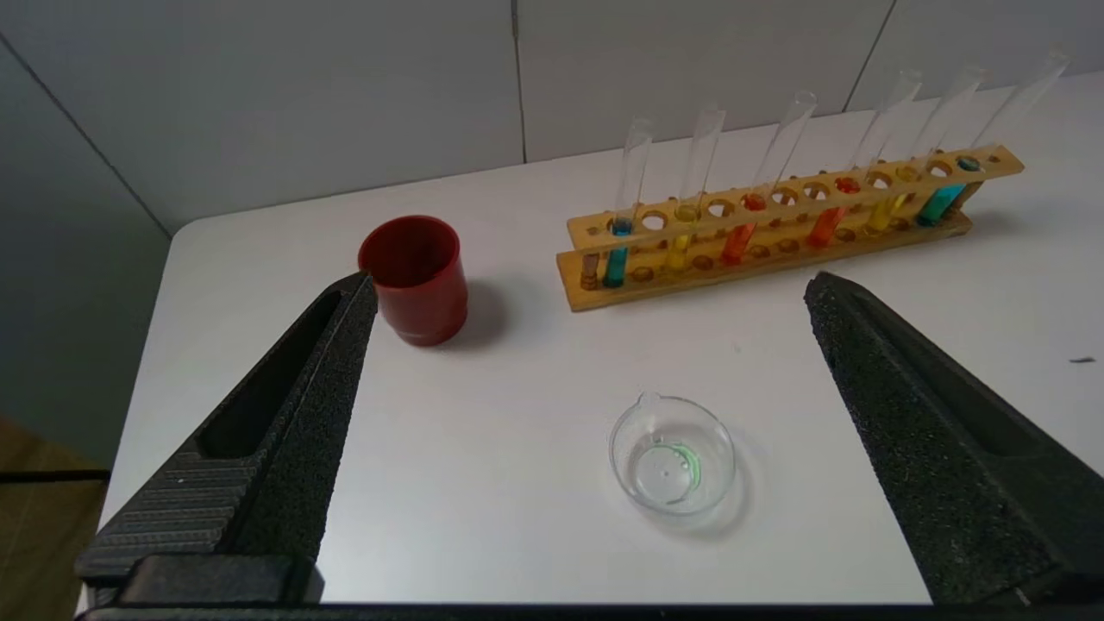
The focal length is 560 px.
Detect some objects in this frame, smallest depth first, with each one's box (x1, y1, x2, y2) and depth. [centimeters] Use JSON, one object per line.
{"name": "glass test tube", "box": [667, 104, 725, 271], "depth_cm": 38.9}
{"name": "glass test tube", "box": [721, 91, 817, 265], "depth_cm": 40.3}
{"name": "red cup", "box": [358, 216, 467, 346], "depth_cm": 50.3}
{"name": "wooden test tube rack", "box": [556, 147, 1025, 311], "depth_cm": 53.4}
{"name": "glass test tube", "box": [897, 65, 984, 226], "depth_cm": 54.0}

